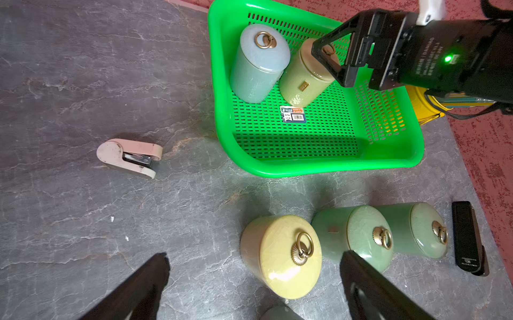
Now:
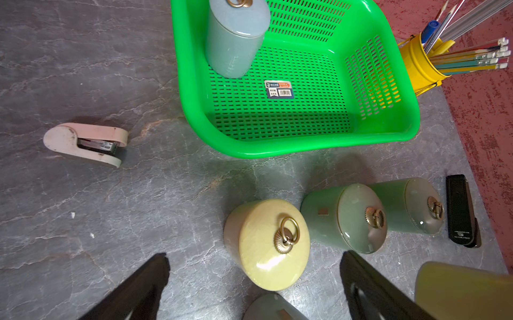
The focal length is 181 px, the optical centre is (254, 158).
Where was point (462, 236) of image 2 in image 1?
[470, 263]
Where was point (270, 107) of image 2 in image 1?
[284, 130]
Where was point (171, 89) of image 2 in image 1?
[199, 111]
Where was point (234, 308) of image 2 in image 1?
[247, 317]
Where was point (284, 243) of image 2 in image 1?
[300, 255]
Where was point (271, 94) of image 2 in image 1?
[285, 118]
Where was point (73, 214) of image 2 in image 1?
[112, 218]
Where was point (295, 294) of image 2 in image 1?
[304, 308]
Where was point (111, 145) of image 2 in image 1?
[149, 159]
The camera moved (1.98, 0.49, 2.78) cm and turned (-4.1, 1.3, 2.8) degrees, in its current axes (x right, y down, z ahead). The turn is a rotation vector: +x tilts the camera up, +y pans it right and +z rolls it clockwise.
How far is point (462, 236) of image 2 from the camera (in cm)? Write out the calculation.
In image 1: (470, 263)
Lens distortion: small, but non-square pixels can throw off triangulation
Depth ≈ 39.2 cm
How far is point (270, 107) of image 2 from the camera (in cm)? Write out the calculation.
In image 1: (284, 130)
Lens distortion: small
Corrected for the turn = (284, 130) rotated by (4.1, -1.3, -2.8) degrees = (278, 115)
Disparity in x = 278 - 270 = 8 px, too small to triangulate
Depth ≈ 31.3 cm
